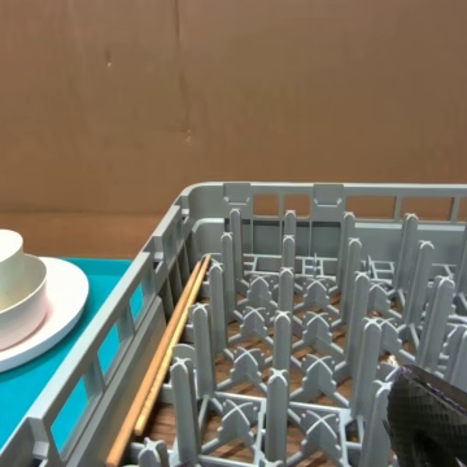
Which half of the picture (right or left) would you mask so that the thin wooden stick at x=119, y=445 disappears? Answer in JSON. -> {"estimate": "left"}
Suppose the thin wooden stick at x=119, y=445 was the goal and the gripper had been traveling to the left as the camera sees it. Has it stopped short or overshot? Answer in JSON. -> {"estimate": "stopped short"}
